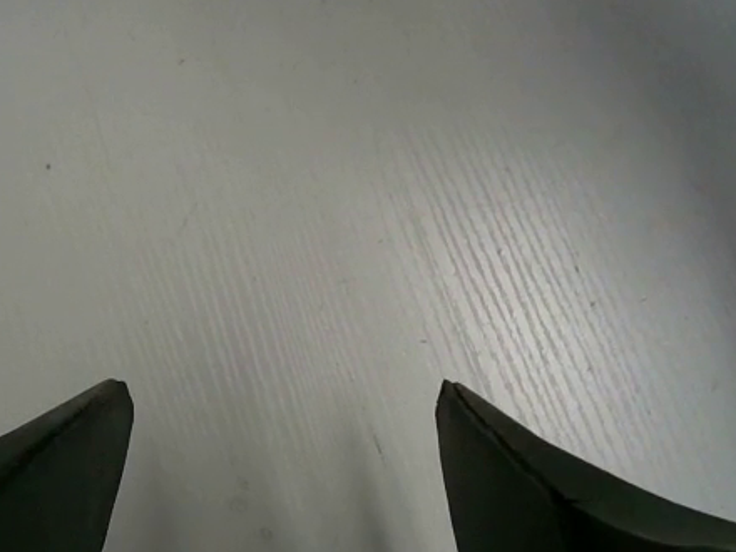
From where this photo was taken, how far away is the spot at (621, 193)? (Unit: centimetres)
24.9

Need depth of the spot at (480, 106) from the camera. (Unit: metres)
0.257

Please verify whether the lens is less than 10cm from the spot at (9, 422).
no

